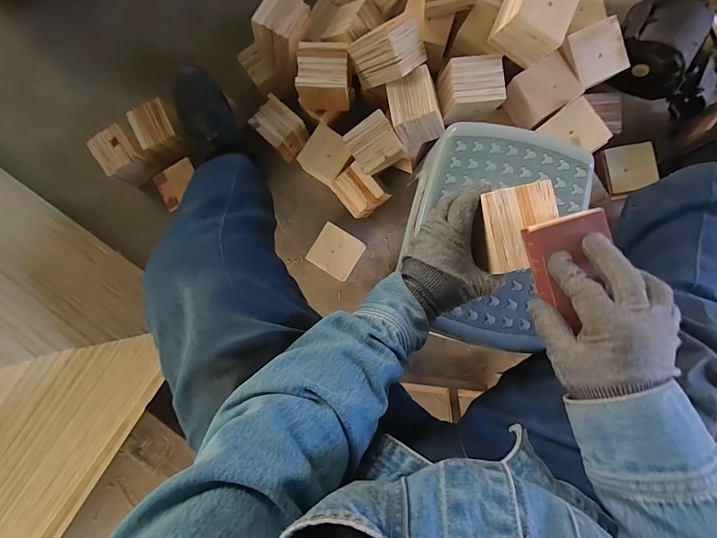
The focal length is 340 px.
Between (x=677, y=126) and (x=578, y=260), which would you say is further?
(x=677, y=126)

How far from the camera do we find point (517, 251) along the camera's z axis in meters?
0.376

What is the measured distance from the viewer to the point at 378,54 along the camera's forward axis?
58.9 cm

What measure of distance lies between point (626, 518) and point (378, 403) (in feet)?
0.720

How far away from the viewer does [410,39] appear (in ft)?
1.926

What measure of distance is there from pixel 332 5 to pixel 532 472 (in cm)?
89.1

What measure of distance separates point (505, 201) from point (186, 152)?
74.7 centimetres

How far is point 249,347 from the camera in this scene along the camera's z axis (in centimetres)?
33.5

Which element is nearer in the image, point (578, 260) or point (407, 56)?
point (578, 260)

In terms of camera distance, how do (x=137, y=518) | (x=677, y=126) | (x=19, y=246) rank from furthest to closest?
(x=677, y=126)
(x=19, y=246)
(x=137, y=518)

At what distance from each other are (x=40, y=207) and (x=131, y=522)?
35.40 inches

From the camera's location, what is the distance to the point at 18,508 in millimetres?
546

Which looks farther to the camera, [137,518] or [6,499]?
[6,499]

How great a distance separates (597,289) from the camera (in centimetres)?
29.7

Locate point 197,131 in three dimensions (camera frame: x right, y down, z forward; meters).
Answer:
(-0.343, -0.294, 0.719)

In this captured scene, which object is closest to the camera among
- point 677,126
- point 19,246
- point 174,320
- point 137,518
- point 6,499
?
point 137,518

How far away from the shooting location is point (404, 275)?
0.396 meters

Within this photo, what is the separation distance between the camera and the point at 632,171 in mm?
685

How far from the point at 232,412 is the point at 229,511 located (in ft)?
0.294

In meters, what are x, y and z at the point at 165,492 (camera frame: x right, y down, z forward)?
(-0.125, 0.145, 0.218)

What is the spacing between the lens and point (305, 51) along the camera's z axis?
2.041 ft

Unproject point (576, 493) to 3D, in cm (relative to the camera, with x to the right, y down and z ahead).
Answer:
(21.2, 21.8, 32.6)

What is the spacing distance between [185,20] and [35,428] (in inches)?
37.56
